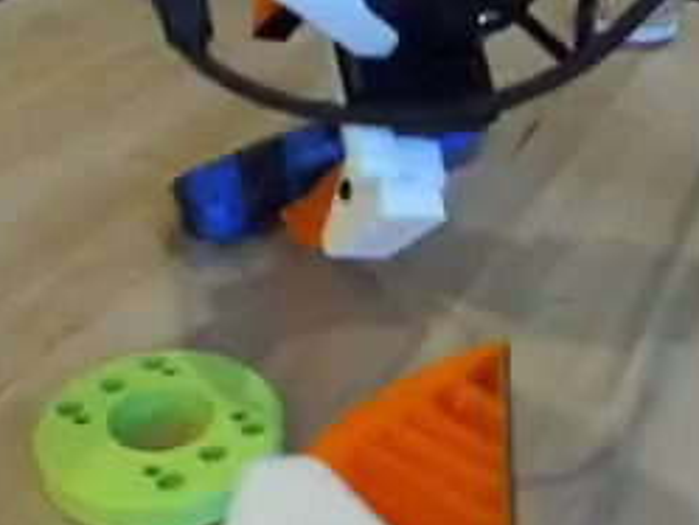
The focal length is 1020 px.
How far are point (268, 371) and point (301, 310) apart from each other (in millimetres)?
49

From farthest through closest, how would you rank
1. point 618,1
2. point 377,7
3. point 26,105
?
point 618,1, point 26,105, point 377,7

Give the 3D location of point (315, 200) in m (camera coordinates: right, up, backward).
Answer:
(-0.015, 0.030, -0.507)

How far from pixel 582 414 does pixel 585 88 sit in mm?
362

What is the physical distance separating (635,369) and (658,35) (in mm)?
428

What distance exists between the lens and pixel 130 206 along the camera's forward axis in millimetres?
576

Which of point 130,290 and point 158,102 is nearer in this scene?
point 130,290

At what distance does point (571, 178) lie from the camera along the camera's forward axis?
613mm

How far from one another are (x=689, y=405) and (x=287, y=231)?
0.229 meters

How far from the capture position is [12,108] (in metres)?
0.675

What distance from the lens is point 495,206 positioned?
0.584m

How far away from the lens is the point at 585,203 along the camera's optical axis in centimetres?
59.0

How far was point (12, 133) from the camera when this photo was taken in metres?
0.645

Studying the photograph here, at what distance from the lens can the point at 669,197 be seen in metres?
0.595

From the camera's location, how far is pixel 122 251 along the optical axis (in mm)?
538

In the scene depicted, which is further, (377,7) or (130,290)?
(130,290)

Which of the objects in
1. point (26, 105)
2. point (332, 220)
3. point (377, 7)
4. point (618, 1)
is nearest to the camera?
point (377, 7)

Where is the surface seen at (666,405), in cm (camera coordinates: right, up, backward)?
(14.0, -6.3, -43.5)

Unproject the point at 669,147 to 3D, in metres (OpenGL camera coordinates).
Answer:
(0.210, 0.076, -0.655)

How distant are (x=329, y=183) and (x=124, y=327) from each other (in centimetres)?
11.4

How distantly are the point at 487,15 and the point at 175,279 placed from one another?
0.206 metres

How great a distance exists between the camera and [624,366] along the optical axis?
1.503 feet
